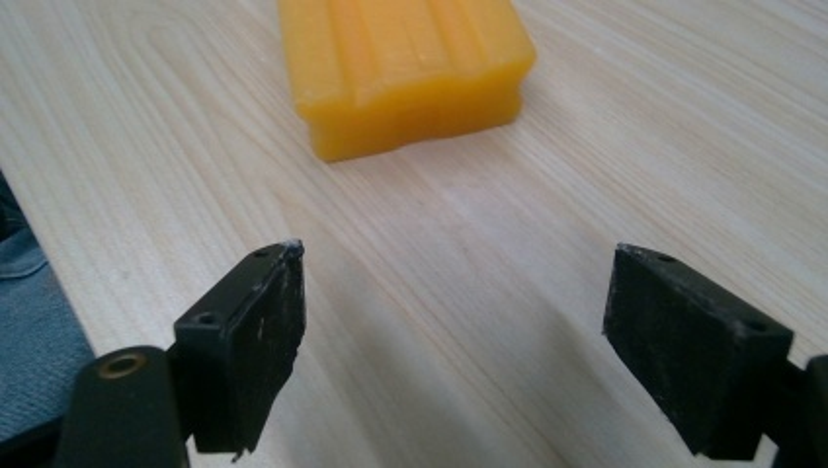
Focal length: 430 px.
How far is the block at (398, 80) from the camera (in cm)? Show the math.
True span ≈ 6.8 cm
Edge pixels: (289, 80), (522, 80)
Span in pixels = 522 - 289 = 233 px
Depth = focal length × true span / span in pixels = 430 × 6.8 / 233 = 12.5 cm
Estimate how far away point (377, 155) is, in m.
0.147
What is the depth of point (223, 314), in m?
0.063
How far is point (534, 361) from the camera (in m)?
0.118
